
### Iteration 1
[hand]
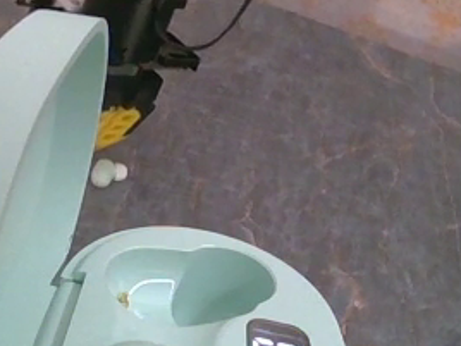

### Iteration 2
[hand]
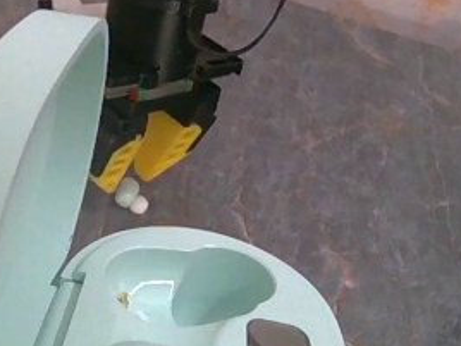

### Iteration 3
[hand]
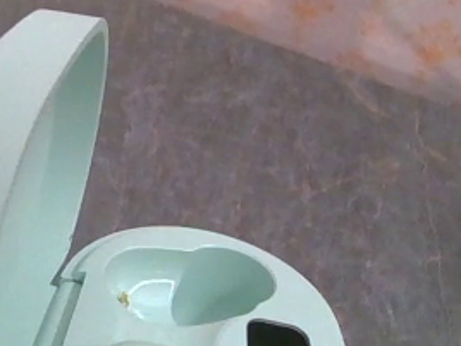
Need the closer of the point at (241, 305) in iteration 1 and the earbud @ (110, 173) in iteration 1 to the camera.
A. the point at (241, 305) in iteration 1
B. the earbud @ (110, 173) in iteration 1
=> A. the point at (241, 305) in iteration 1
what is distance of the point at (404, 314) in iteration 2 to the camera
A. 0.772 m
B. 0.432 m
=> B. 0.432 m
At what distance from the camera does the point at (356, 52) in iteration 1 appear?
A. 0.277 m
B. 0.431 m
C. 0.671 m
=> C. 0.671 m
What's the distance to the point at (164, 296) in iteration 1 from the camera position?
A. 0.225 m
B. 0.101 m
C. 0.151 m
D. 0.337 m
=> B. 0.101 m
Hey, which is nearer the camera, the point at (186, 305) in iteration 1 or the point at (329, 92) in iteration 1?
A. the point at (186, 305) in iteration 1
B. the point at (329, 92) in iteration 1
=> A. the point at (186, 305) in iteration 1
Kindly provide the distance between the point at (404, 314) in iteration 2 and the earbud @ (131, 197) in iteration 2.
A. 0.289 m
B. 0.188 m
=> B. 0.188 m
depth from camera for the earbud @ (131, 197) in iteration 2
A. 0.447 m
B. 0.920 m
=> A. 0.447 m
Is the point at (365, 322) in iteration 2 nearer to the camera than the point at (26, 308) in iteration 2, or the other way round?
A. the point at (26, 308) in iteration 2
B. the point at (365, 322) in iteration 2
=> A. the point at (26, 308) in iteration 2
